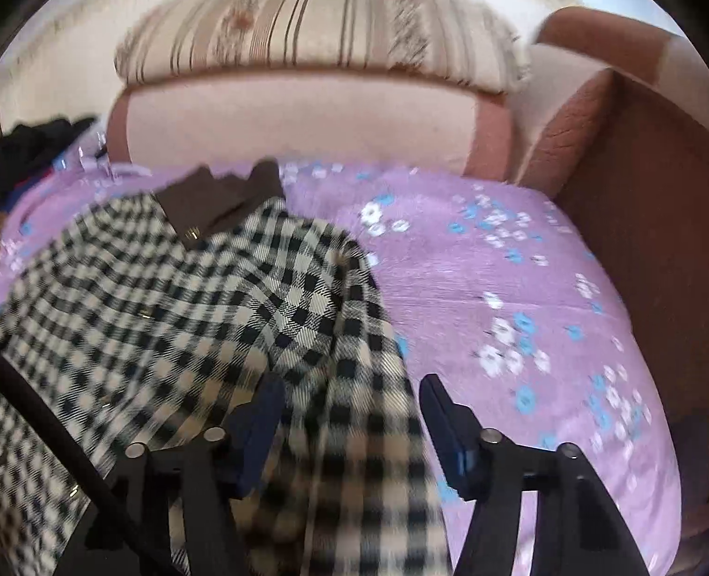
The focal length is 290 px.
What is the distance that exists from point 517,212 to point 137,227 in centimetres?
53.9

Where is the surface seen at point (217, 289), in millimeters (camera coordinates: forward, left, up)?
(222, 115, -1)

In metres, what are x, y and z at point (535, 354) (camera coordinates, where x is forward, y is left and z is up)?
(0.230, -0.174, -0.061)

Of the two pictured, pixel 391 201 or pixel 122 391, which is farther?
pixel 391 201

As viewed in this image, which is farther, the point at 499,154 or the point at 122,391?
the point at 499,154

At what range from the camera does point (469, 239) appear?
0.329 m

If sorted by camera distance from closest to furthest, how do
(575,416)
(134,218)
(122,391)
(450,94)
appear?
(122,391) → (575,416) → (134,218) → (450,94)

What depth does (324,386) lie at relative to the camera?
174mm

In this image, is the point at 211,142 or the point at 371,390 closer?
the point at 371,390

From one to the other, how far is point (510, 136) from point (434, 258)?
404 mm

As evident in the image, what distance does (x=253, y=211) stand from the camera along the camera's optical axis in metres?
0.284

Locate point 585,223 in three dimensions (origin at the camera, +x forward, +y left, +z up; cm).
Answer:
(44.4, -48.1, 14.1)

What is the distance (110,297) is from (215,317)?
13.5cm

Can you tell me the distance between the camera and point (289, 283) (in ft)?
0.727

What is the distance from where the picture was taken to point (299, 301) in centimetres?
21.1

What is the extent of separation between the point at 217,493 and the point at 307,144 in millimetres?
504

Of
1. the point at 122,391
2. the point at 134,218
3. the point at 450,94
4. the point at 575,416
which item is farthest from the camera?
the point at 450,94

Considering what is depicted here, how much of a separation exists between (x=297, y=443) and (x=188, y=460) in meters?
0.100

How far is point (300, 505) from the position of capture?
4.86 inches

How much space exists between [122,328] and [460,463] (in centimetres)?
26.7

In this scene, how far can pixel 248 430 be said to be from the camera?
75 millimetres

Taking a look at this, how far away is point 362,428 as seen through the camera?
0.149m

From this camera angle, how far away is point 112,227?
252mm
